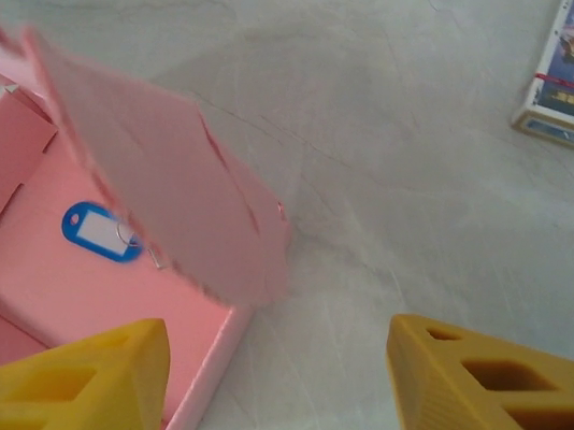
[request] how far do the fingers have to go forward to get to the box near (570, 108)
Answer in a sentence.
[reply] The box near (570, 108) lies ahead of the gripper tips, along the gripper axis, by 0.116 m.
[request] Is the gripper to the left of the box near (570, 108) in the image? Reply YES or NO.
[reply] YES
